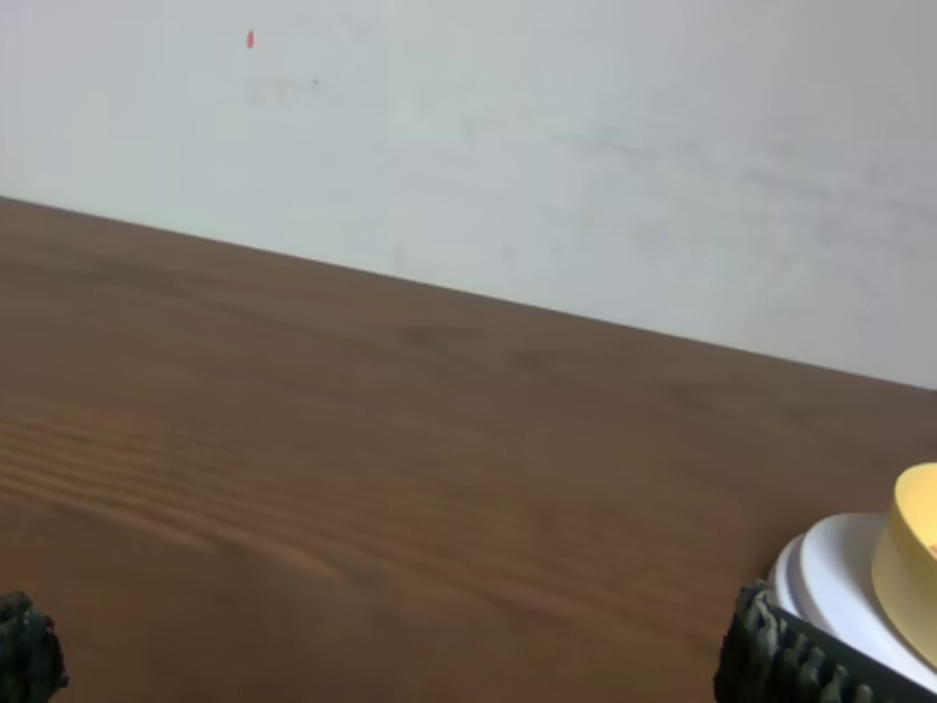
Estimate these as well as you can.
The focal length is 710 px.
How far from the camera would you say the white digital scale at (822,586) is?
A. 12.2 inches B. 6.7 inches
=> A
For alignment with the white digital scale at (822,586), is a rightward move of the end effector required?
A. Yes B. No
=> A
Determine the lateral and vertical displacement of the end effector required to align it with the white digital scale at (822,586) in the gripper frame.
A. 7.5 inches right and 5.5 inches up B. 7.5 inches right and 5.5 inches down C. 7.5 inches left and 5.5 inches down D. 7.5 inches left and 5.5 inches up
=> B
